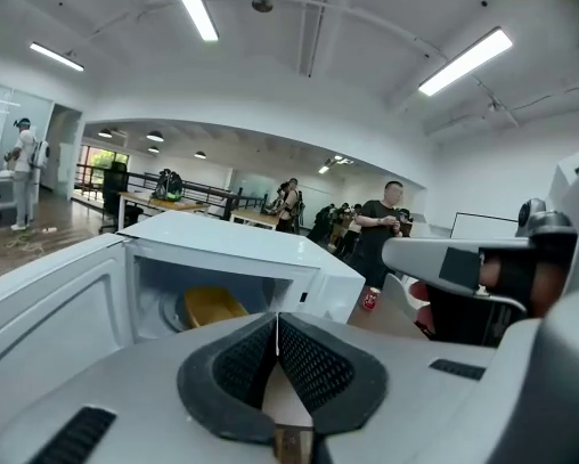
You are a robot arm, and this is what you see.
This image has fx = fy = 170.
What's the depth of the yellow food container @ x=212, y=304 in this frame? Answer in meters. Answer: Somewhere near 0.385 m.
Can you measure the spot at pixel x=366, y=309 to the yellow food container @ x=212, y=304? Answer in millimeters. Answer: About 662 mm.
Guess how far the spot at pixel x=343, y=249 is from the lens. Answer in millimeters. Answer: It's roughly 4693 mm from the lens.
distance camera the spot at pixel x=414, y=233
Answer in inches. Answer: It's roughly 122.9 in from the lens.
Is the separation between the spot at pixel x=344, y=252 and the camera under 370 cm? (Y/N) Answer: N
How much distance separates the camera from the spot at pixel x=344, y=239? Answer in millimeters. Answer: That's 4651 mm.
